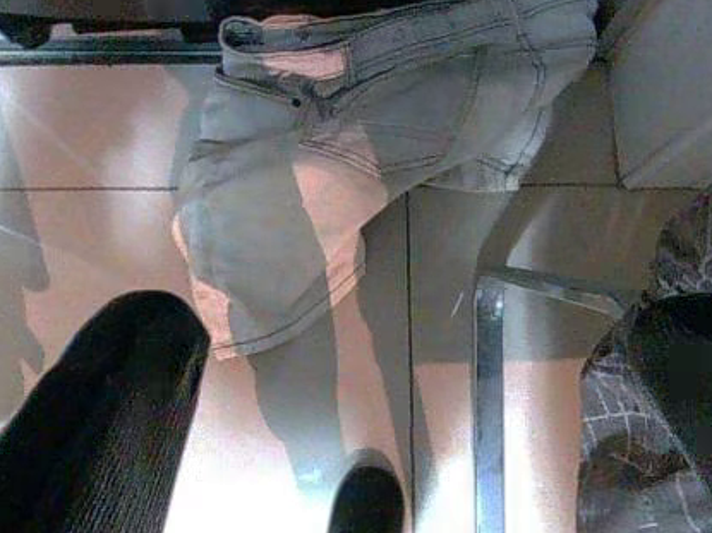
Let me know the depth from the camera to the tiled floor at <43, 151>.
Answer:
67.3cm
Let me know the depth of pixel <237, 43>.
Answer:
63.5cm
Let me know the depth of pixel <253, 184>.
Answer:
58.1cm
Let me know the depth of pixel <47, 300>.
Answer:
65.5cm
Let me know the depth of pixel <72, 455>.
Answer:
6.4cm
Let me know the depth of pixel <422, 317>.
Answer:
65.2cm
